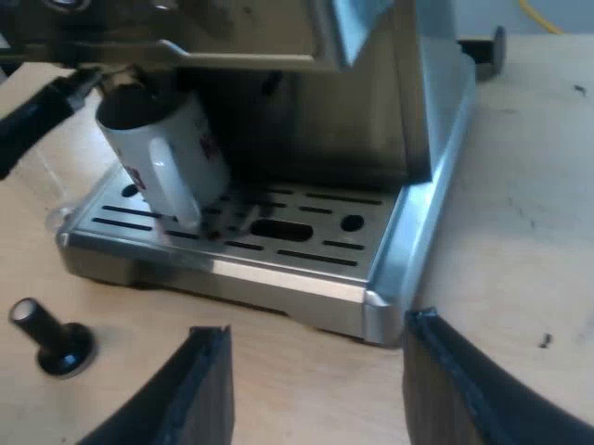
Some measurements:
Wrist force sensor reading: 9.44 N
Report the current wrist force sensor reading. 9.44 N
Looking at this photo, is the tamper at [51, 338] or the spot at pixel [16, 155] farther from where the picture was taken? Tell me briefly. The tamper at [51, 338], it's more distant.
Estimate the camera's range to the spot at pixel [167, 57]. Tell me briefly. It's 32 centimetres away.
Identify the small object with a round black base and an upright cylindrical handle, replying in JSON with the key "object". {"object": "coffee tamper"}
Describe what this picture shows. A metallic espresso machine with a mug on its slotted tray sits on a light wooden surface, with a small black-based tool in front of it and two dark gripper fingers at the bottom edge.
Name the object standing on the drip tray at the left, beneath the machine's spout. It is a white mug with a dark interior.
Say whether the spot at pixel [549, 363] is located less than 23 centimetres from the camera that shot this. no
